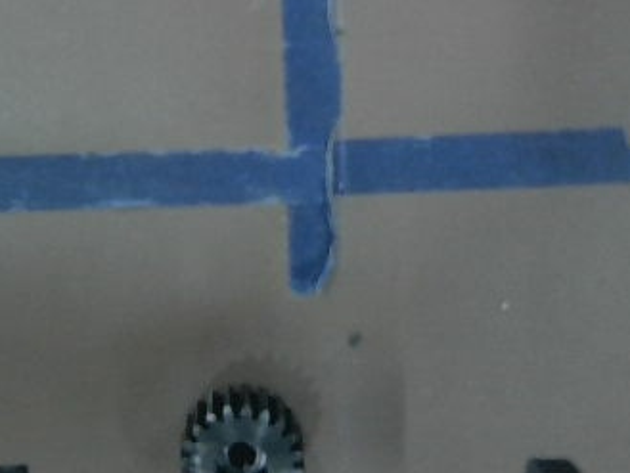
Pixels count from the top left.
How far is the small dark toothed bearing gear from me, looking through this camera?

Around 162 mm

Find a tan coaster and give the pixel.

No tan coaster in this image

